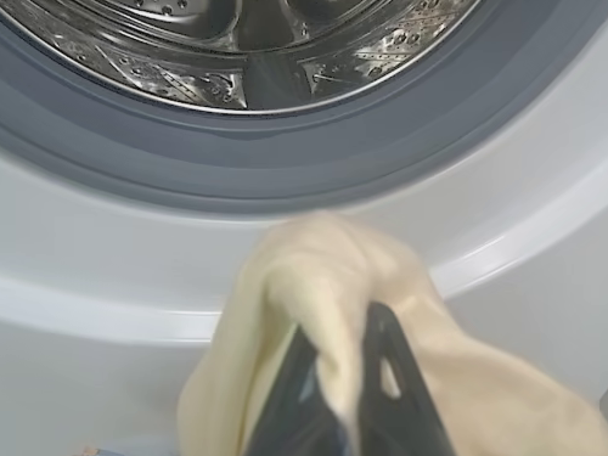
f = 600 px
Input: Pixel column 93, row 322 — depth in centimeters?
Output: 31.1 cm
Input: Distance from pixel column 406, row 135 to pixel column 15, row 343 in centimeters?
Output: 21.7 cm
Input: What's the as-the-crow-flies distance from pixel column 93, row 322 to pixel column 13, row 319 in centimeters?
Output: 3.5 cm
